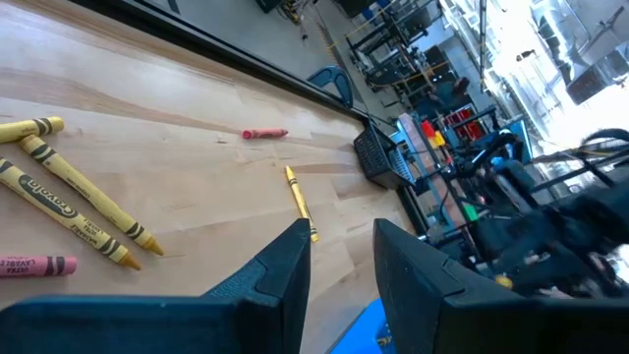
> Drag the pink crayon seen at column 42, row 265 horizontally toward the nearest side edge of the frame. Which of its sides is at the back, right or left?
Right.
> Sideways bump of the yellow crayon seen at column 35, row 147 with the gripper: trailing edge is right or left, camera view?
Right.
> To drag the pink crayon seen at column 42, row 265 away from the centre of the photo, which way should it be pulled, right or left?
Left.
